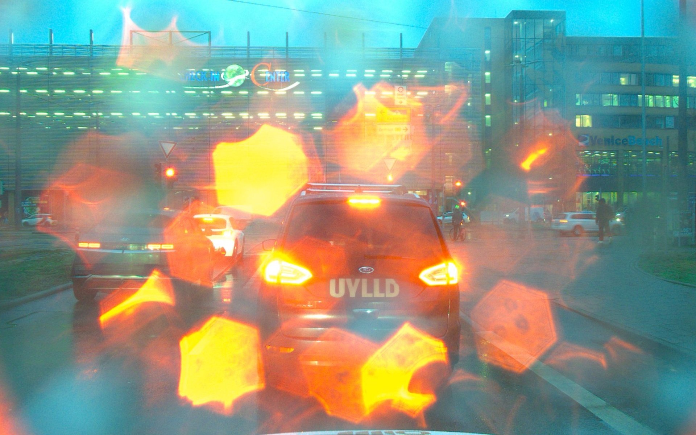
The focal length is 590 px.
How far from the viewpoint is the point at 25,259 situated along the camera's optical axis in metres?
18.1

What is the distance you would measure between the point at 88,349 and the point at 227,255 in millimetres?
8270

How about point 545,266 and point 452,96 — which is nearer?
point 545,266

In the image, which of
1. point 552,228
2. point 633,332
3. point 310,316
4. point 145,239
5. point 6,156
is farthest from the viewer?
point 6,156

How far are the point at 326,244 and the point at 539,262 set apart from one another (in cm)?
1247

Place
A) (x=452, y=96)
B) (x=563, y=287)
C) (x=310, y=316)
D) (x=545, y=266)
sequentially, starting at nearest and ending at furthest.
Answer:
(x=310, y=316), (x=563, y=287), (x=545, y=266), (x=452, y=96)

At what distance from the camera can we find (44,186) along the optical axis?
79.4 metres

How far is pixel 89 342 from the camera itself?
373 inches

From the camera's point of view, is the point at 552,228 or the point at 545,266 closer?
the point at 545,266

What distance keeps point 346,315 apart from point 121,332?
614cm

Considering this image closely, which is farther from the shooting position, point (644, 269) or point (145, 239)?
point (644, 269)

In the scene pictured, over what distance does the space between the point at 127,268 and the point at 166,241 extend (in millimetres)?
745

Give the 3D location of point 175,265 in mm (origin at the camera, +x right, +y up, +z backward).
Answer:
(-2997, -832, -9837)

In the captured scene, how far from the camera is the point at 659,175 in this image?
18.3m

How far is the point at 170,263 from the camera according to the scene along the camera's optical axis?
9.80 meters

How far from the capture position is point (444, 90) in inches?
1052

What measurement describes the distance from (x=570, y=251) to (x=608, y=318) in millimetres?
11080

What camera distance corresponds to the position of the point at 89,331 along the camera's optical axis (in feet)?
31.0

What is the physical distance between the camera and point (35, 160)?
79.3 metres

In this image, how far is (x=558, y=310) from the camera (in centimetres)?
938

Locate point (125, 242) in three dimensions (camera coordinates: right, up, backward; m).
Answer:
(-3.76, -0.45, -9.66)

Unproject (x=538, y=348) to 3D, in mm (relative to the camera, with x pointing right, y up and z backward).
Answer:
(2189, -1517, -6943)

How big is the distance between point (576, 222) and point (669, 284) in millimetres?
27949
